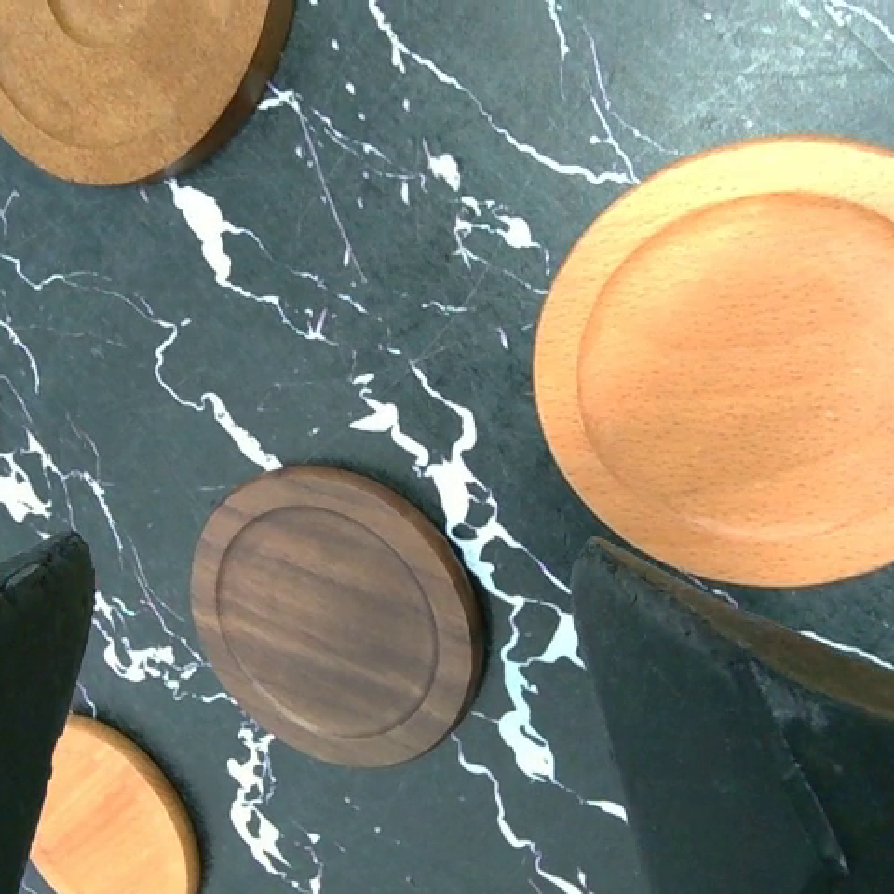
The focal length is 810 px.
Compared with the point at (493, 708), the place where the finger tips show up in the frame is higher.
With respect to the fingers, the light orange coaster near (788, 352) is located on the right.
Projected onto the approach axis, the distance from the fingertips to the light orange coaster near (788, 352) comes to 3 cm.
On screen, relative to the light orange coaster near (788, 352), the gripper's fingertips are lower.
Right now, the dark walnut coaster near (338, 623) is 8 cm from the gripper tips.
